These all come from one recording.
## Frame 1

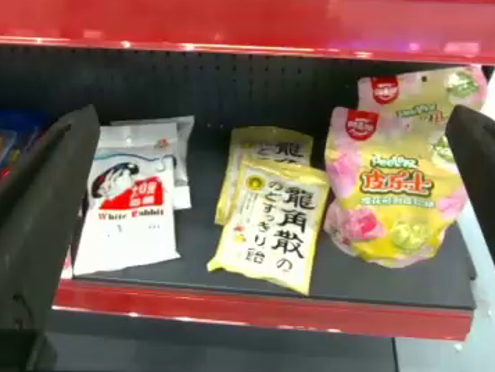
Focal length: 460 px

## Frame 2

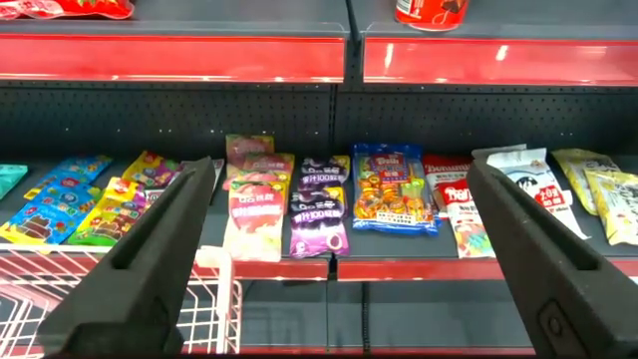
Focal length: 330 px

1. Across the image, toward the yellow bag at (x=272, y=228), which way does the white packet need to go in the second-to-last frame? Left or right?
right
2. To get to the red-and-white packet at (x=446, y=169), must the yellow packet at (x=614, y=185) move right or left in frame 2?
left
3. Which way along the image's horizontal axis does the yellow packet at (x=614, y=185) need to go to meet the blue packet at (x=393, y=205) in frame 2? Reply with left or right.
left
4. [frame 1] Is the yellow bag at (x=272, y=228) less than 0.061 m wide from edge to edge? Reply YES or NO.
NO
